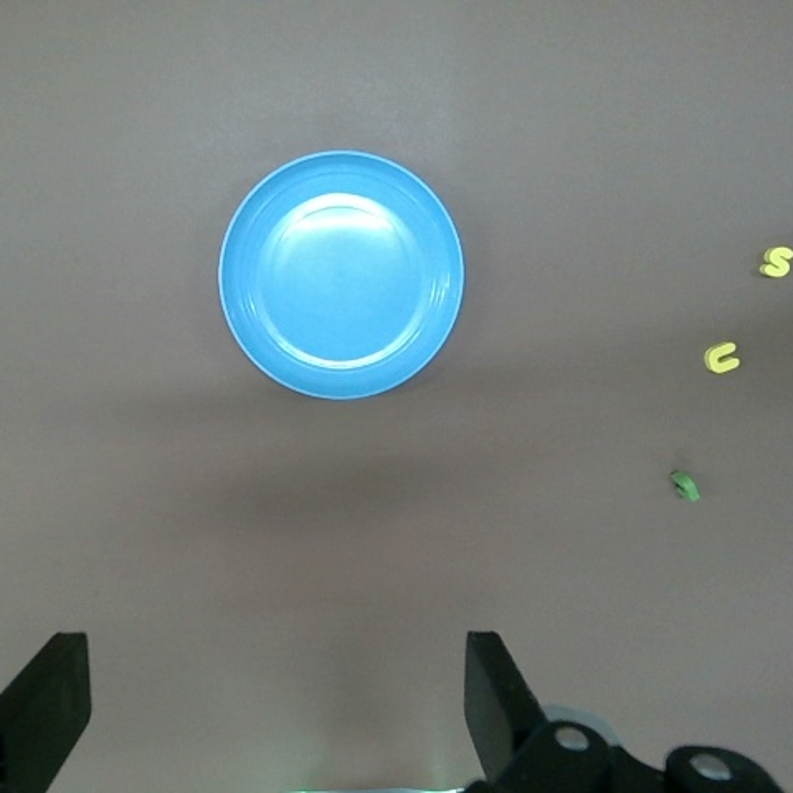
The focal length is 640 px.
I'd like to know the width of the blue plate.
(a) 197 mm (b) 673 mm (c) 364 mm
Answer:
a
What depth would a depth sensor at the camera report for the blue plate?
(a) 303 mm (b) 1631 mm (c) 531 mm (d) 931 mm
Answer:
c
